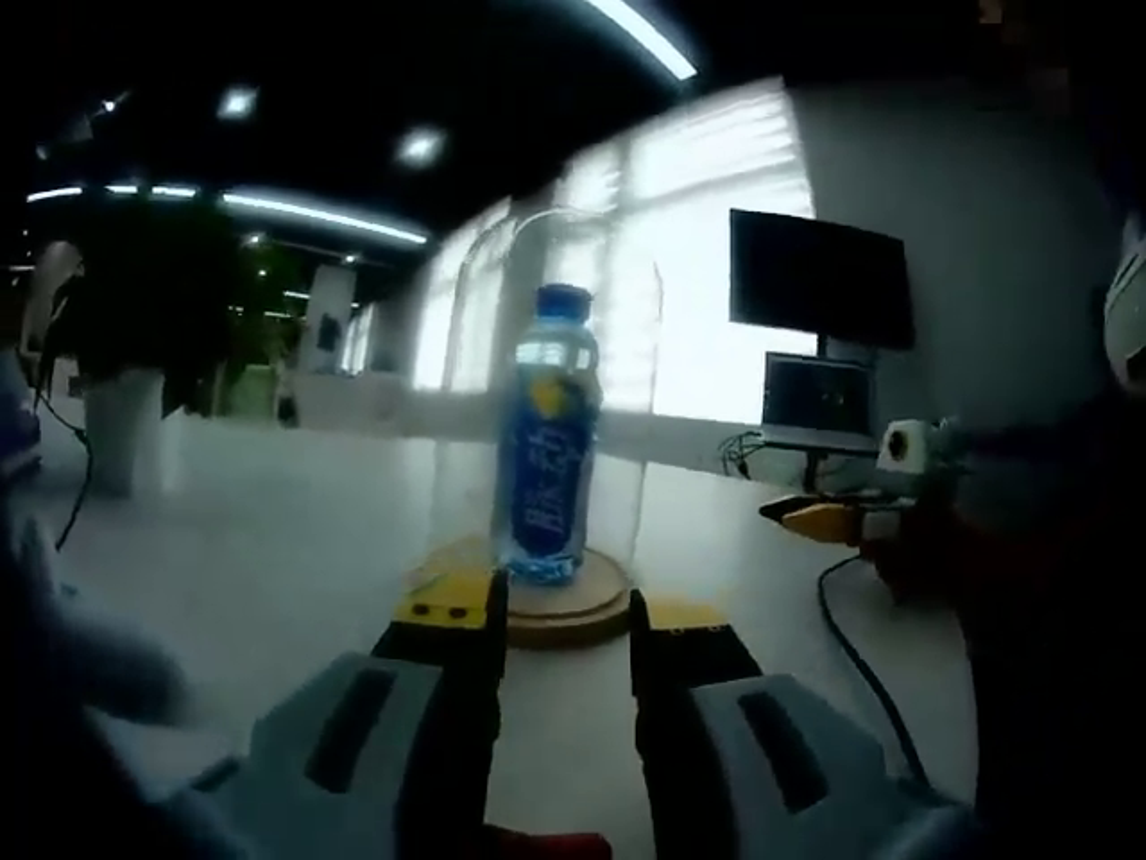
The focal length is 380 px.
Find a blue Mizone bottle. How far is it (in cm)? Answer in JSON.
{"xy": [554, 436], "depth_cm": 24.1}
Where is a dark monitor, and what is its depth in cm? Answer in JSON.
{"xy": [821, 282], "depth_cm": 92.8}
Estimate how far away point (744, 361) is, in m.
1.47
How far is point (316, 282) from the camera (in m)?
3.85
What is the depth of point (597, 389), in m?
0.25
